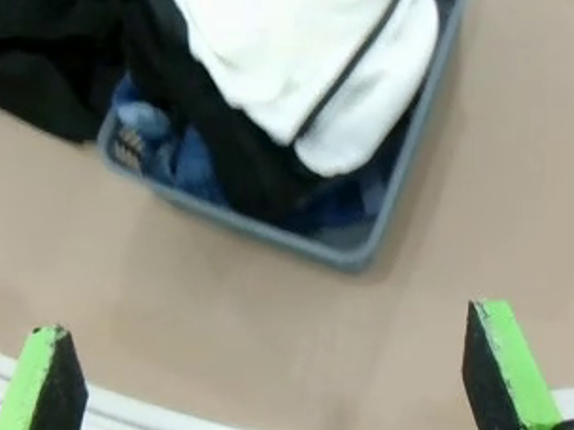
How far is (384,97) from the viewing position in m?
0.481

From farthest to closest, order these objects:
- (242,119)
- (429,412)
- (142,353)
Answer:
(142,353), (429,412), (242,119)

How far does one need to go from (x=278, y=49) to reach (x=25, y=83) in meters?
0.308

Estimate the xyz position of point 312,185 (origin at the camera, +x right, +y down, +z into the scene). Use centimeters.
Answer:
(1.8, -2.1, 50.0)

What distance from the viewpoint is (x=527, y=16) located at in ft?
2.011

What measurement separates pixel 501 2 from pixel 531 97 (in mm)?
102

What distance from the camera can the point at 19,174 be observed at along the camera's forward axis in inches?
25.78

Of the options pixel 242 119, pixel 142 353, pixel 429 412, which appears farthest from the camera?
pixel 142 353

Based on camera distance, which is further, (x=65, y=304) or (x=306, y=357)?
(x=65, y=304)

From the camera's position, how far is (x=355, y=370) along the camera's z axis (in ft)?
1.844

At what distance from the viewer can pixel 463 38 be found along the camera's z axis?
2.026 feet

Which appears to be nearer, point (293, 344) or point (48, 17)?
point (293, 344)

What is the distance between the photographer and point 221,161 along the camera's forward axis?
1.554 feet

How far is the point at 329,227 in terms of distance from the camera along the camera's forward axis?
59.3cm

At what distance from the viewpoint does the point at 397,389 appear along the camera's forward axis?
1.816ft

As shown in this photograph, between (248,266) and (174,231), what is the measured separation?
0.076 metres

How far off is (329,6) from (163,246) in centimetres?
26.2

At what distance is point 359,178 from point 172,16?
21.7 cm

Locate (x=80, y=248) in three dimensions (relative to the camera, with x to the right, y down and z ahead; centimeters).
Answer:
(-19.3, 3.3, 62.5)

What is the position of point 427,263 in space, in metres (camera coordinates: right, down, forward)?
(0.119, 0.042, 0.575)

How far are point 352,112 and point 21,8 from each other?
378mm

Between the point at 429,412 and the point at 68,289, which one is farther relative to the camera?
the point at 68,289

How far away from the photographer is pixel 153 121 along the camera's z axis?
0.489m
